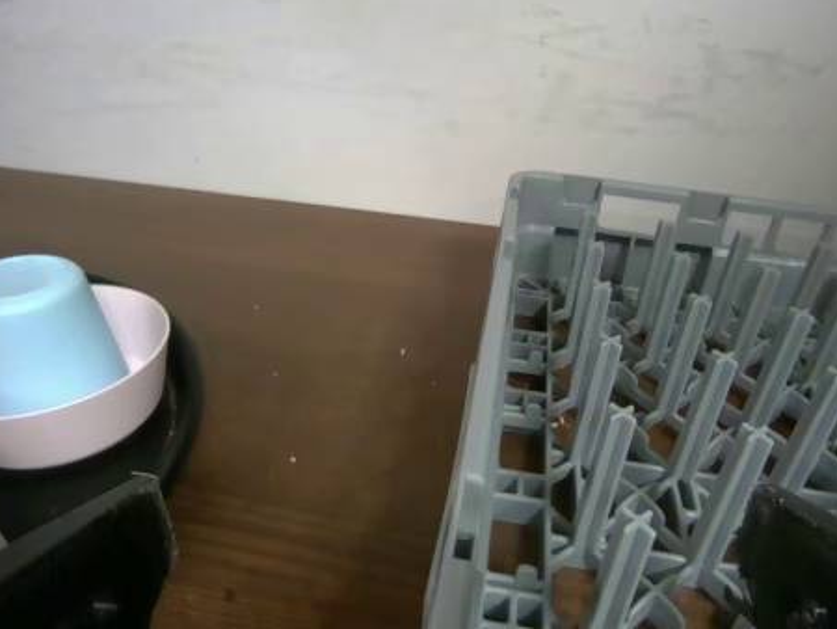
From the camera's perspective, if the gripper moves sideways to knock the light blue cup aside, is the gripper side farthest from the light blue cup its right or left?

Right

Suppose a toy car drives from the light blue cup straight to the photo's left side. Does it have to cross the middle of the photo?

No

